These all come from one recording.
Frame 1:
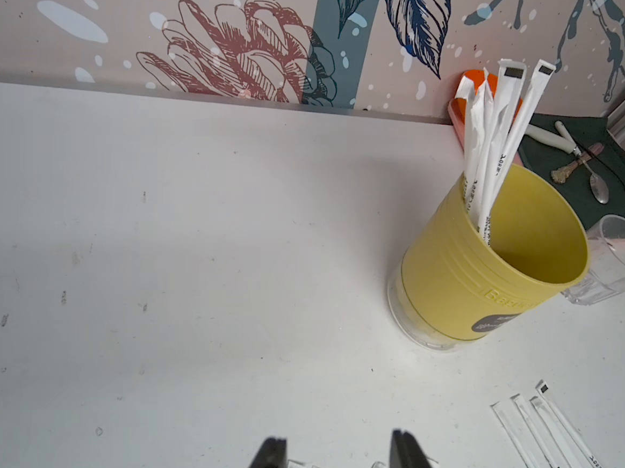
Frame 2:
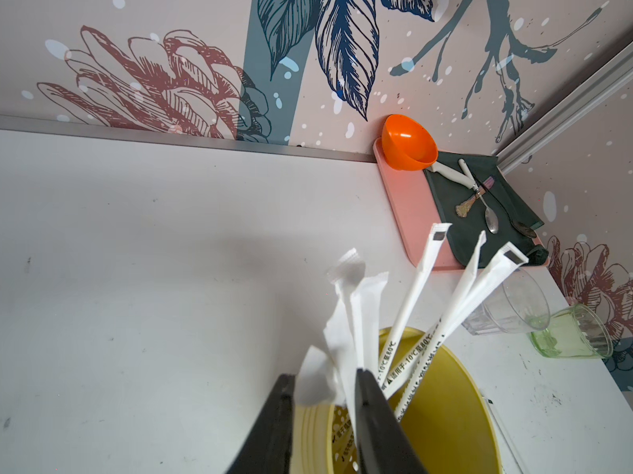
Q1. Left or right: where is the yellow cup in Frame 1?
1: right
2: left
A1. 1

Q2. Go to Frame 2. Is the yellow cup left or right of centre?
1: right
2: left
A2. 1

